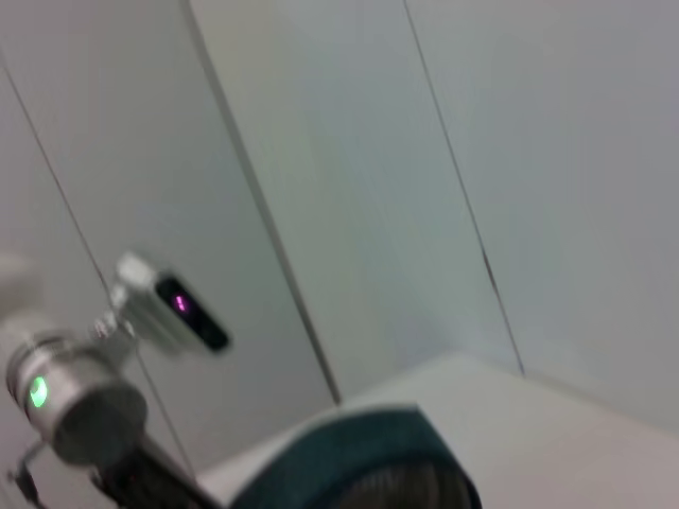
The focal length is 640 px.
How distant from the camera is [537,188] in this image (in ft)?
1.766

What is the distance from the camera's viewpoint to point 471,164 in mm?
606

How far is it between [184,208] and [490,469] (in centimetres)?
95.2

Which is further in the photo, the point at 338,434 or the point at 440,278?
the point at 440,278

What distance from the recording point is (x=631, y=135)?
0.434 meters

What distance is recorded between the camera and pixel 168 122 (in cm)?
129.7

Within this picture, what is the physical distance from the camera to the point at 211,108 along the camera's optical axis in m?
1.309

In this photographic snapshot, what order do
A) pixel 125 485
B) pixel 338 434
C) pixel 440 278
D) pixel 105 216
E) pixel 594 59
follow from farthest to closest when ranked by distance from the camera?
1. pixel 105 216
2. pixel 440 278
3. pixel 594 59
4. pixel 125 485
5. pixel 338 434

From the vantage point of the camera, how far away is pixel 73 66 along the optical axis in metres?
1.237

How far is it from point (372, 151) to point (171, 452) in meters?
0.962

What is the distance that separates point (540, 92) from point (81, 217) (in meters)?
1.052

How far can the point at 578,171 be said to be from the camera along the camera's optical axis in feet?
1.605

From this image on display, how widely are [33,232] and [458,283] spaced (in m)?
0.925

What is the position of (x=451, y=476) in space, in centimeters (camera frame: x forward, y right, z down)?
(27.4, 4.5, 9.3)

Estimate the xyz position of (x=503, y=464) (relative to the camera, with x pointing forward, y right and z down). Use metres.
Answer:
(0.556, 0.135, 0.179)

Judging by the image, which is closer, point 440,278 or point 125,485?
point 125,485

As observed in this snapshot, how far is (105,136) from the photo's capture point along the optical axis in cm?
127.7

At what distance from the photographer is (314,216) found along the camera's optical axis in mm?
1065

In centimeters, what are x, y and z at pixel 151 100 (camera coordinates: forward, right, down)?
(128.1, -38.7, -31.0)

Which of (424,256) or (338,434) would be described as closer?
(338,434)

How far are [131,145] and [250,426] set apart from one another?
2.203 feet

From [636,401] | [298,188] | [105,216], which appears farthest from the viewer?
[105,216]

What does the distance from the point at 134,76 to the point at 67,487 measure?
2.865 ft
